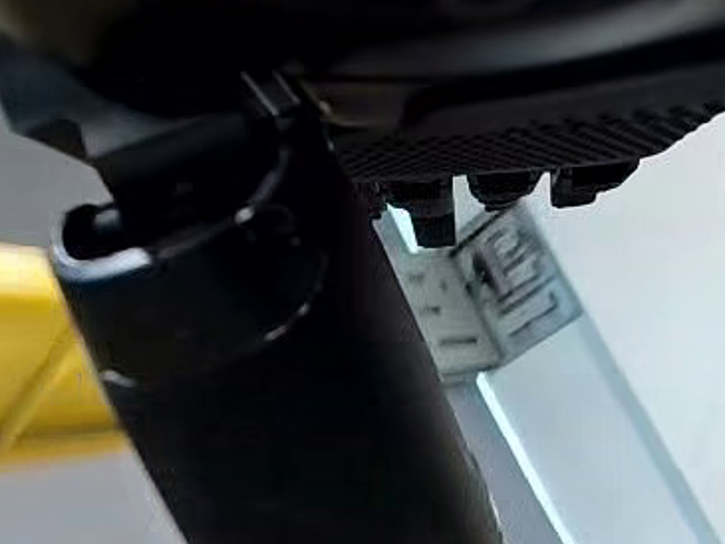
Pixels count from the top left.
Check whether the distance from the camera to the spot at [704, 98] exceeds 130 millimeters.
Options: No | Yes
No

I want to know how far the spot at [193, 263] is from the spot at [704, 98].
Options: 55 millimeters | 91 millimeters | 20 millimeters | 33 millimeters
55 millimeters

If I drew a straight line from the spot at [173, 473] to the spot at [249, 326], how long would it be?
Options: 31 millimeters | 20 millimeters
20 millimeters

